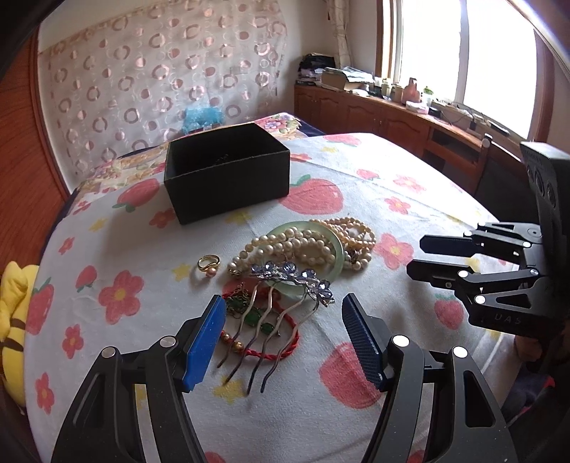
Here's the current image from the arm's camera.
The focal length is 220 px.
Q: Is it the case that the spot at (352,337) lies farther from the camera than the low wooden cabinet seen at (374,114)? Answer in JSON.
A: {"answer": false}
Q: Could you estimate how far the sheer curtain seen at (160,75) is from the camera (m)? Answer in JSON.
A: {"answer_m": 1.24}
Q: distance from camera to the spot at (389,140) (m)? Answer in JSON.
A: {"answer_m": 1.26}
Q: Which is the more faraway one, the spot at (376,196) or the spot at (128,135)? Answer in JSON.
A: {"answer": "spot at (128,135)"}
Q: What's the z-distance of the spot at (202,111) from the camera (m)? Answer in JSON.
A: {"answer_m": 1.67}
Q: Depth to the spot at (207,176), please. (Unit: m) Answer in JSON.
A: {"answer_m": 0.19}
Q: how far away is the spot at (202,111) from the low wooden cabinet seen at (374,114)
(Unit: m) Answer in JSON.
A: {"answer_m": 1.49}
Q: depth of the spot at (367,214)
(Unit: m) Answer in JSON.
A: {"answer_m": 0.23}
